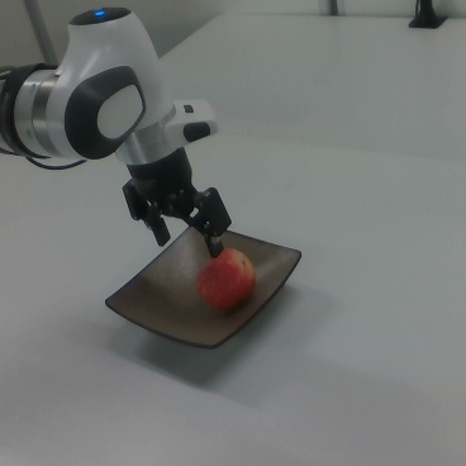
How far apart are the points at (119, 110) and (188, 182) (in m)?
0.176
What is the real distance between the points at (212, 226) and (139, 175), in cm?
11.1
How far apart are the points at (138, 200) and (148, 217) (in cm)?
3.0
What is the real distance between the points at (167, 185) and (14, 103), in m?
0.213
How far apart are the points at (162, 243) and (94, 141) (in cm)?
29.5
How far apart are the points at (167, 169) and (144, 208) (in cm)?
13.7
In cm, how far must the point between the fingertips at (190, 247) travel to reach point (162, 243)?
4.4
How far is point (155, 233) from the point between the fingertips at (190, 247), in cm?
5.2
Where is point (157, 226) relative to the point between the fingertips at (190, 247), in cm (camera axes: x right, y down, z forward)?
-4.5, -2.9, 0.4
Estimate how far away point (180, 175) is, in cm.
94.6
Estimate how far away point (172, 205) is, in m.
0.971
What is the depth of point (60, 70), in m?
0.810
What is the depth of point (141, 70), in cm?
85.5
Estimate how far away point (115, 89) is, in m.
0.804
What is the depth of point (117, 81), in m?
0.812
